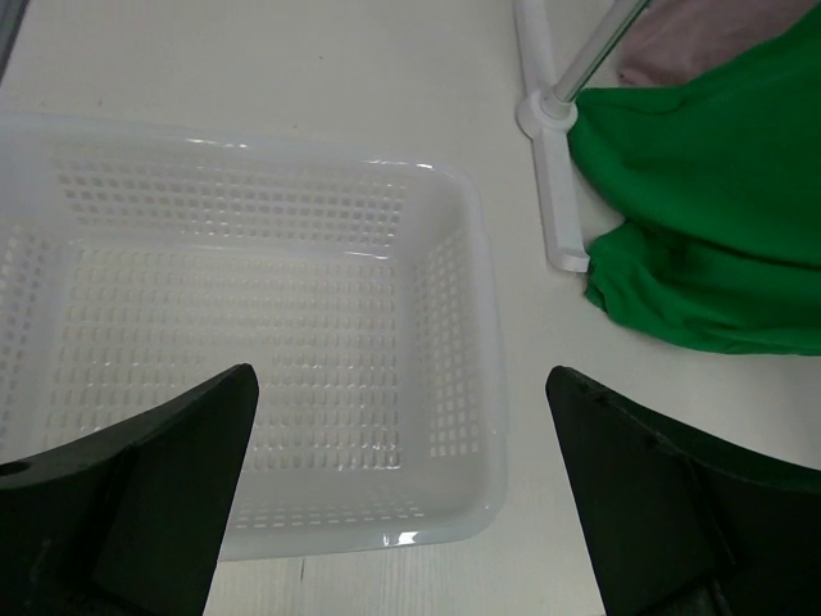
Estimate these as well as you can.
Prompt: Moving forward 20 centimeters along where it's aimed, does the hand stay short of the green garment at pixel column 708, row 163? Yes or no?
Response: yes

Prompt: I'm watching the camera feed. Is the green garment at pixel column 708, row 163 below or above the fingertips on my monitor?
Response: above

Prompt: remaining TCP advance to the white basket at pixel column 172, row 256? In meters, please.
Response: ~0.21 meters

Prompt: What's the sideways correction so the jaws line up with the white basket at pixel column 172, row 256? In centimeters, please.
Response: 19 centimeters left

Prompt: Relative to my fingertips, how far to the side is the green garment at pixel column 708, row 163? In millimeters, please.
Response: 275 millimeters right

